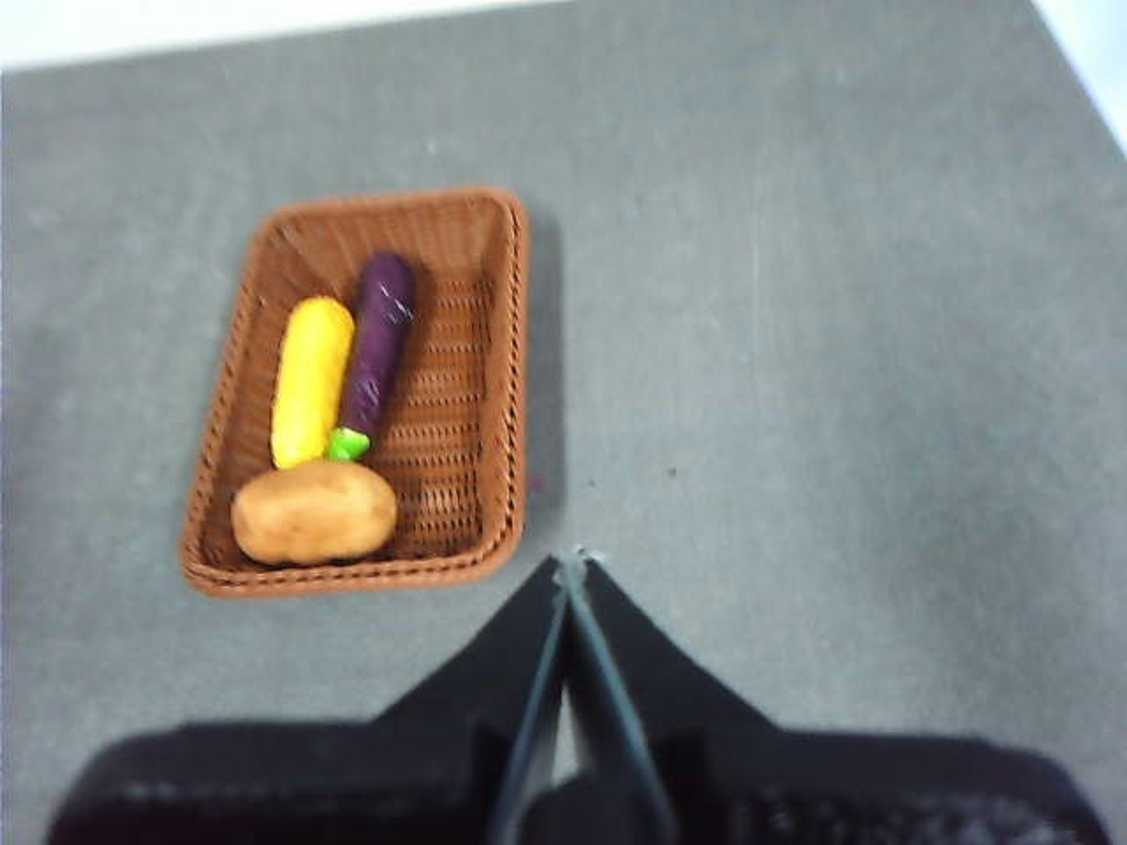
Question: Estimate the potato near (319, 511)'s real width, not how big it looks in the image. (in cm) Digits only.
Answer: 5.6

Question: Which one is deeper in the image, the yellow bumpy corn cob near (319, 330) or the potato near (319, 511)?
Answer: yellow bumpy corn cob

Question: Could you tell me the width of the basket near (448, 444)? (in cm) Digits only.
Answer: 19.0

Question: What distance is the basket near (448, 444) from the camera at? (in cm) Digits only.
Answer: 52.7

